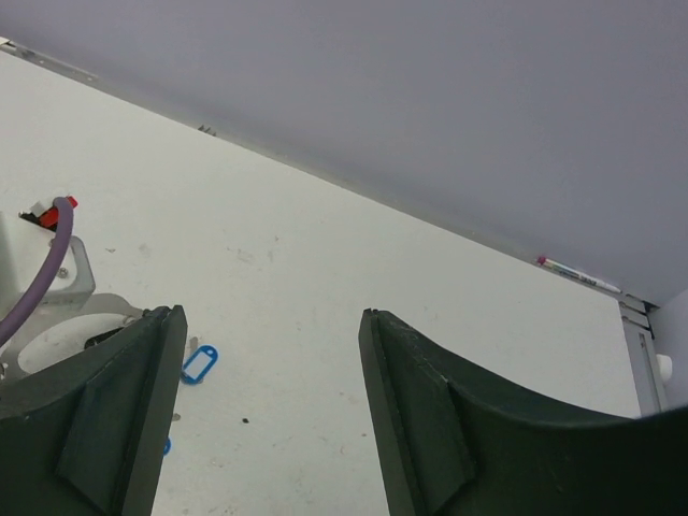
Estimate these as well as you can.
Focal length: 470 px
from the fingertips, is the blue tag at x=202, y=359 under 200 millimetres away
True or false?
false
